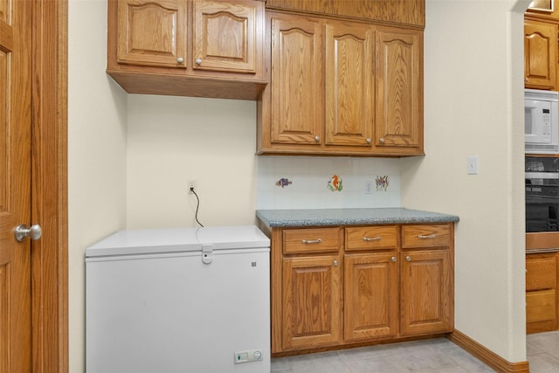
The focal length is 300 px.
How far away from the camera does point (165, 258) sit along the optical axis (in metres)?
1.53

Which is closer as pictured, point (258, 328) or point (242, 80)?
point (258, 328)

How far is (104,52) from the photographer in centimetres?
170

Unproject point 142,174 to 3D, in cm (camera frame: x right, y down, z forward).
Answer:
(-97, -9, 215)

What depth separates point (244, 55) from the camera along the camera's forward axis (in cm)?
189

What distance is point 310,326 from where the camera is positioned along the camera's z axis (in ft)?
6.01

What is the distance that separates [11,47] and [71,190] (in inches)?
22.0

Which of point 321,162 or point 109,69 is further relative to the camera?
point 321,162

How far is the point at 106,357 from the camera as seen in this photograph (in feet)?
4.76

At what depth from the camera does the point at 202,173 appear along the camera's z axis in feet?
7.35

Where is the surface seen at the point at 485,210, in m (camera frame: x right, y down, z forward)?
(1.21, 0.14, 1.78)

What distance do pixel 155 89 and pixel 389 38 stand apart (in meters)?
1.70

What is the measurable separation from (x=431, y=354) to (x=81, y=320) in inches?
78.8

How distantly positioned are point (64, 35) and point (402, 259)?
2.12 meters

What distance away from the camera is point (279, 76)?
203cm

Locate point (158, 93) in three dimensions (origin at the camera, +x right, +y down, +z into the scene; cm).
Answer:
(-85, -66, 213)

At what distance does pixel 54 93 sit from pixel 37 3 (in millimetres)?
320

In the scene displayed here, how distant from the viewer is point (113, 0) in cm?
173

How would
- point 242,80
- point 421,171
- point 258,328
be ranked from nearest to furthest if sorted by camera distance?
point 258,328 → point 242,80 → point 421,171

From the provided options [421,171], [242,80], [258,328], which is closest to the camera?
[258,328]

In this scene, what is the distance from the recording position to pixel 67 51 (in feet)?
4.08

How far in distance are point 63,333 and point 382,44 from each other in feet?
8.14

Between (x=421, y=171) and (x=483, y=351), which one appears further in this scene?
(x=421, y=171)
